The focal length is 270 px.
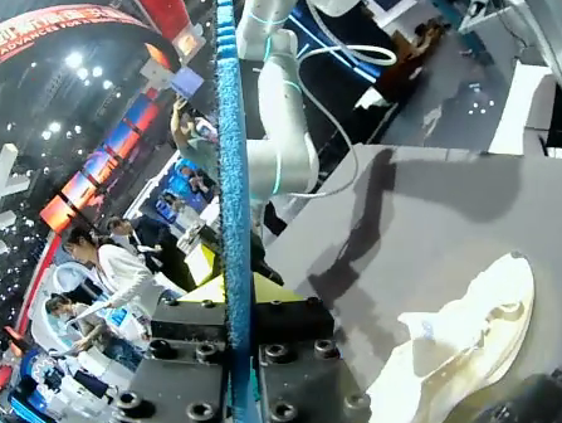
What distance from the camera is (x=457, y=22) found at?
149.2 cm

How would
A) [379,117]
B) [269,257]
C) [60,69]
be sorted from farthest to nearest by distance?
1. [60,69]
2. [379,117]
3. [269,257]

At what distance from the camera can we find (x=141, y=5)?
3342 millimetres

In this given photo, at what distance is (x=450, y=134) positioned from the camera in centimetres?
165.7

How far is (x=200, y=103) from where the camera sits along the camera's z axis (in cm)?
201.3

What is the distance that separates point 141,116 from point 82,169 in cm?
221.1

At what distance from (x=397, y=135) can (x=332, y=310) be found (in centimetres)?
228.0

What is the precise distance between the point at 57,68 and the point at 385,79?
5.58 meters

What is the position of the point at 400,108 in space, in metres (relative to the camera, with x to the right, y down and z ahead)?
(1.358, -1.084, 2.590)

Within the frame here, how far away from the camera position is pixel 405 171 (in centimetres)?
62.0

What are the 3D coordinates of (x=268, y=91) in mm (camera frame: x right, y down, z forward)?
(-24, -263, 543)

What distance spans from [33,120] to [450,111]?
6.91 meters

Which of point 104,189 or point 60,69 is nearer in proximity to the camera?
point 60,69

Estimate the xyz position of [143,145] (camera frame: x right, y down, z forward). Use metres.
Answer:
(-3.362, -1.569, 5.784)

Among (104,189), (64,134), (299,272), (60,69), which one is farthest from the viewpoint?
(104,189)

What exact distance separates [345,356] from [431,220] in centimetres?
29.2

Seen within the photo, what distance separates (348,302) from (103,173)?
7.07 meters

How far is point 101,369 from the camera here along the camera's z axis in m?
3.99

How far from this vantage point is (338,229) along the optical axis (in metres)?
0.72

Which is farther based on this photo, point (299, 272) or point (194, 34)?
point (194, 34)

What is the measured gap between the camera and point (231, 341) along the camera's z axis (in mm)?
78

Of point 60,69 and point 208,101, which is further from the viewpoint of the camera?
point 60,69

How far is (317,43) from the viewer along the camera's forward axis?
207.5 cm
